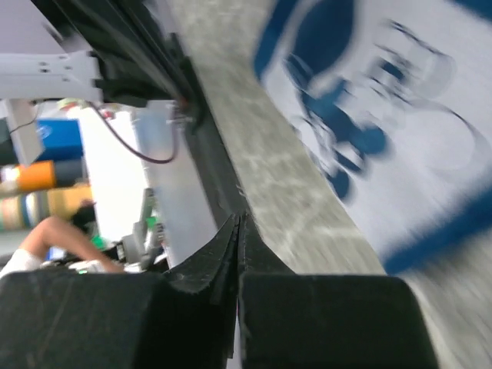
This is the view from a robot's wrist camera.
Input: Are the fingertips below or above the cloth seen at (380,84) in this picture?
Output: In the picture, the fingertips are below the cloth seen at (380,84).
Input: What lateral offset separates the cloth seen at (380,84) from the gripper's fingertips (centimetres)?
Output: About 8 centimetres to the right.
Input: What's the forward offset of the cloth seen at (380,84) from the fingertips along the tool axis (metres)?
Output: The cloth seen at (380,84): 0.08 metres.
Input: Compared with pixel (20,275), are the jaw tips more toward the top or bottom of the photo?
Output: The jaw tips are nearer the top of the photo than pixel (20,275).
